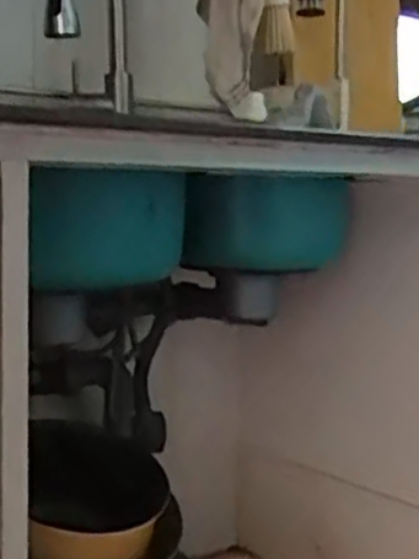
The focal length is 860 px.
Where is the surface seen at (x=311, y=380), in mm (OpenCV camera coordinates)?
(193, 191, 1656)

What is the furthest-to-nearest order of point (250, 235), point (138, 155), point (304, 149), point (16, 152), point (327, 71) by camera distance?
point (327, 71)
point (250, 235)
point (304, 149)
point (138, 155)
point (16, 152)

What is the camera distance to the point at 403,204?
5.388 feet

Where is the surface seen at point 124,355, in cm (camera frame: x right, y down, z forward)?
(-13.6, 12.2, 138.2)

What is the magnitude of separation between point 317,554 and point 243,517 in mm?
163

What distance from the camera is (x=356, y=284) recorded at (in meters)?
1.662

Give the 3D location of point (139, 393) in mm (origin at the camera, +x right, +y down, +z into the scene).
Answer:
(-113, 183, 1381)

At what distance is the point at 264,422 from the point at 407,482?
0.288 m

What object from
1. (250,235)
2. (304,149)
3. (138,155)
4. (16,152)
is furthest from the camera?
(250,235)

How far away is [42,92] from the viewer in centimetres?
134.4

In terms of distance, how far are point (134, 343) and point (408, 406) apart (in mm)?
580

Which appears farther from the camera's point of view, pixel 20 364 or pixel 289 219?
pixel 289 219

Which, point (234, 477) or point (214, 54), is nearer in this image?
point (214, 54)

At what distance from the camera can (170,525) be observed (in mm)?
1086

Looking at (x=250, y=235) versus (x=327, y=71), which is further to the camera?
(x=327, y=71)

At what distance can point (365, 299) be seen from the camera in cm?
166.8

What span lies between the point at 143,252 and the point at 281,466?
2.243 ft

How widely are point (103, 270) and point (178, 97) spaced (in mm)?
704

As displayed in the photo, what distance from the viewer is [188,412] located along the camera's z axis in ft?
5.237

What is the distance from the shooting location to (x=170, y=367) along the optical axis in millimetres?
1566

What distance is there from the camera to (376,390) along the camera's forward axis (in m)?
1.665

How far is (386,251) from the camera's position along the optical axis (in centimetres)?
166.1

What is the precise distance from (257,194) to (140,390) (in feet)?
1.211
